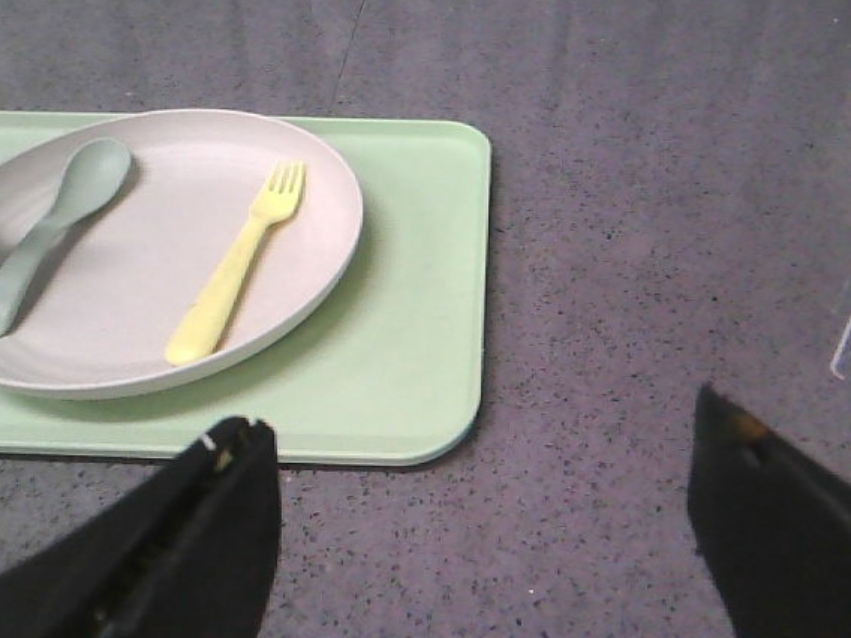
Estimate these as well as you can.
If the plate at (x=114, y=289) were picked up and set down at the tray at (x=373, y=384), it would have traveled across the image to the right.
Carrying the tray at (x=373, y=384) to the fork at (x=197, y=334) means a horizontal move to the left in the frame.
